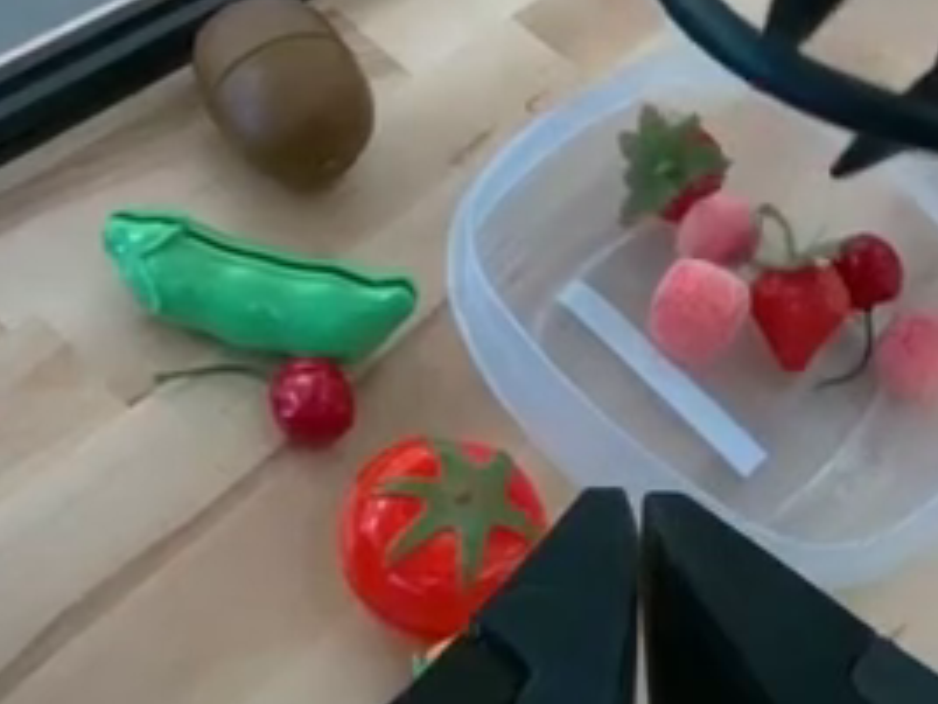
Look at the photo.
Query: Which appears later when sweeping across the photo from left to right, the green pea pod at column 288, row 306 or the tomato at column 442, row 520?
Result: The tomato.
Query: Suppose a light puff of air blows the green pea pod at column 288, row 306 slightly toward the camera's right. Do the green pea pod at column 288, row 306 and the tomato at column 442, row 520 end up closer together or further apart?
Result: Closer together.
